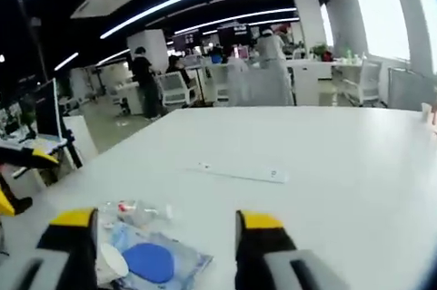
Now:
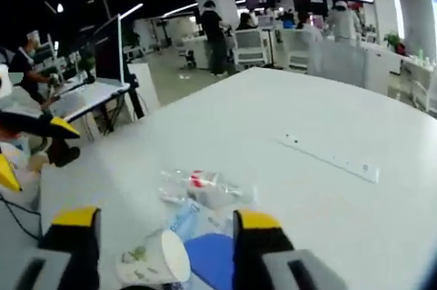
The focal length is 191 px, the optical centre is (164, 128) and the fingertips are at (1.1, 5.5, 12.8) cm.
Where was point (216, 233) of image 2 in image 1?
[144, 242]
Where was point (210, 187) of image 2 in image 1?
[132, 210]
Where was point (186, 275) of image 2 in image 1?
[126, 273]
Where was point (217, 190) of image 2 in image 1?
[138, 212]
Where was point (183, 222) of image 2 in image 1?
[118, 239]
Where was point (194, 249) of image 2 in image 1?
[131, 256]
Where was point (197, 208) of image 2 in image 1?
[126, 227]
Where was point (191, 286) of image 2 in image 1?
[133, 283]
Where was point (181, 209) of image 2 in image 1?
[115, 230]
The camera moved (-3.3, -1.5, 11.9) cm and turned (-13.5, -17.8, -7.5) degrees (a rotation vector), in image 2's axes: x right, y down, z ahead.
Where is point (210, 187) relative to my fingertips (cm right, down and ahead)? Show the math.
Same point in image 1: (132, 210)
Lens distortion: too large to triangulate
Depth ≈ 28.5 cm
Right of the camera ≈ 7.3 cm
Down from the camera ≈ 9.3 cm
Offset = (right, down, depth) − fingertips = (7.3, 9.3, 28.5) − (1.1, 5.5, 12.8) = (6.2, 3.8, 15.7) cm
If I closed now, would that point be between the fingertips? no
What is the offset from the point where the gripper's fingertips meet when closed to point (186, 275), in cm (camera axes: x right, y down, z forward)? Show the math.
Same point in image 1: (126, 273)
Lens distortion: significant, but it mostly cancels in the depth
Corrected for the turn = (126, 273) rotated by (13.5, 17.8, 7.5) degrees = (174, 208)
Disparity in y = 208 − 275 = -67 px
Pixels from centre = 208 − 128 = 80 px
Depth = (focal length × move down − pixels from centre × move ahead) / disparity = (191 × (-1.5) − 80 × 11.9) / (-67) = (-286.5 − 952) / (-67) = -1238.5 / (-67) = 18.5 cm
Right of the camera ≈ 2.8 cm
Down from the camera ≈ 18.5 cm
Offset = (right, down, depth) − fingertips = (2.8, 18.5, 18.5) − (1.1, 5.5, 12.8) = (1.7, 13.0, 5.7) cm
If I closed now, would that point be between the fingertips? no
